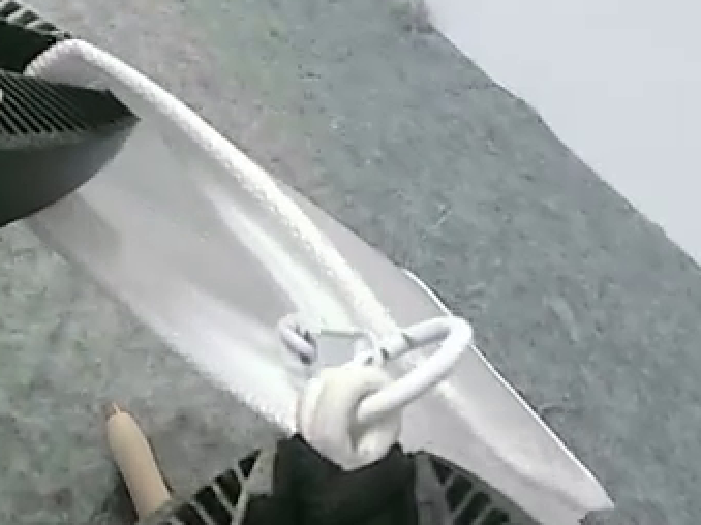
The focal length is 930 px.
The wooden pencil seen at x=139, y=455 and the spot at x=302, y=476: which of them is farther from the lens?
wooden pencil seen at x=139, y=455
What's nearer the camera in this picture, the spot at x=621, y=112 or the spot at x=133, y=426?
spot at x=133, y=426
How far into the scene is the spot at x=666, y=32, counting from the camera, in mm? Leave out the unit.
490
